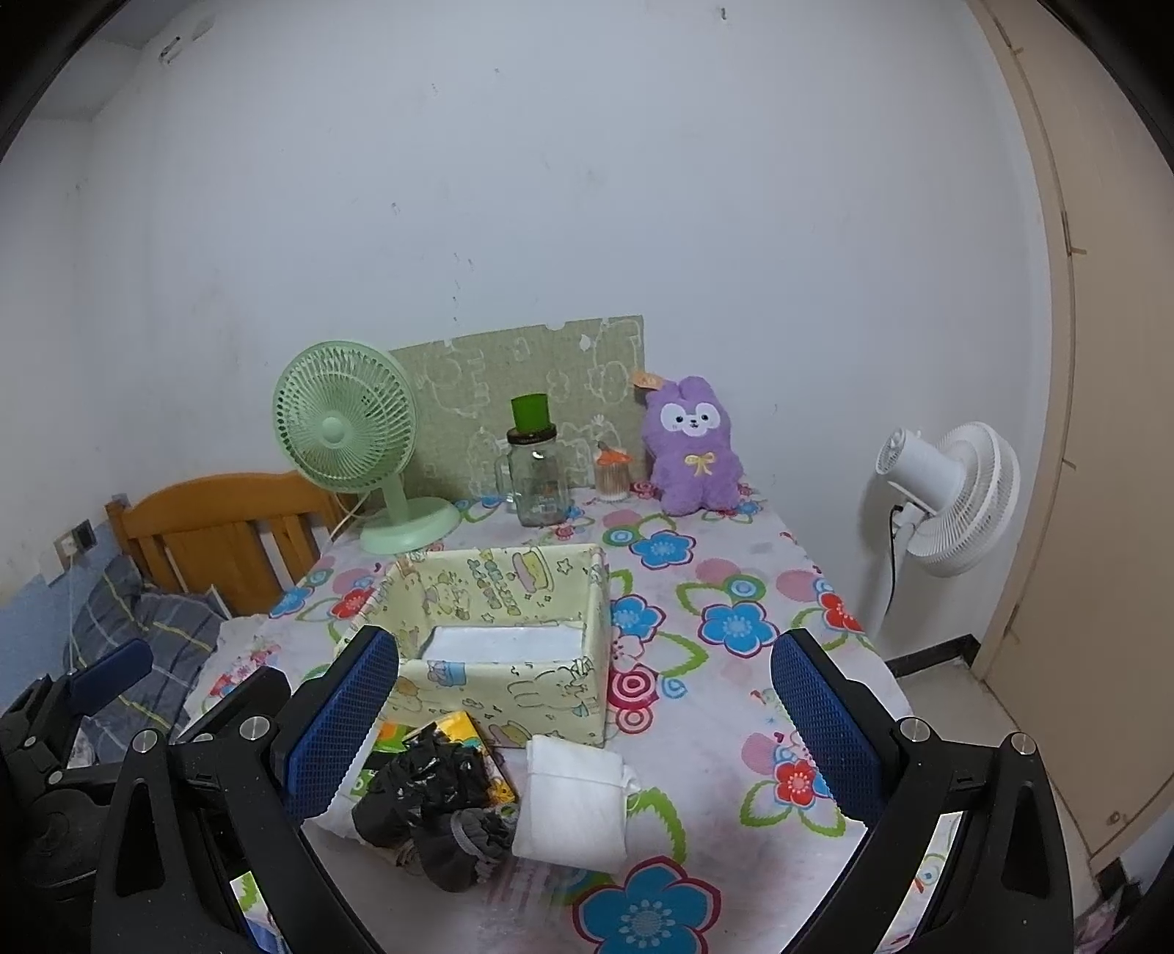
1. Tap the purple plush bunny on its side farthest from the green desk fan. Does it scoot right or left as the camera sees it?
Left
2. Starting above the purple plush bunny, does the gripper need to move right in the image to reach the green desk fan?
No
